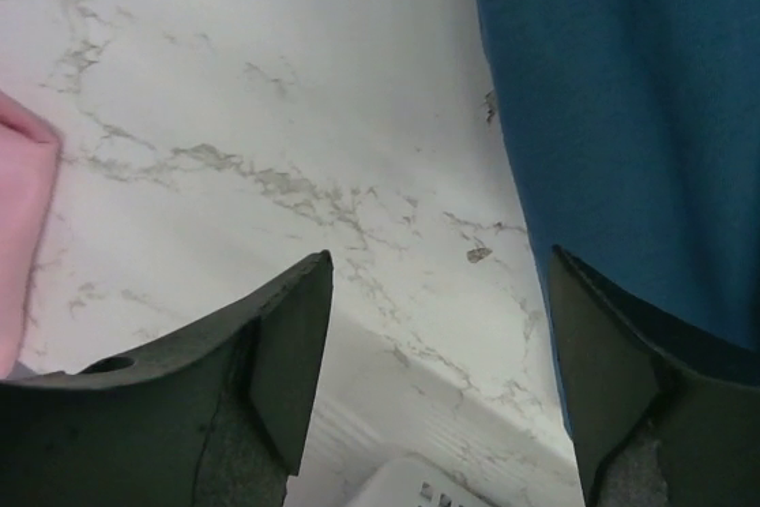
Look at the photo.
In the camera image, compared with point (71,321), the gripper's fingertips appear higher.
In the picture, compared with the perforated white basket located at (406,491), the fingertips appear higher.
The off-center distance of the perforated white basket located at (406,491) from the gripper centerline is 1.6 centimetres to the left.
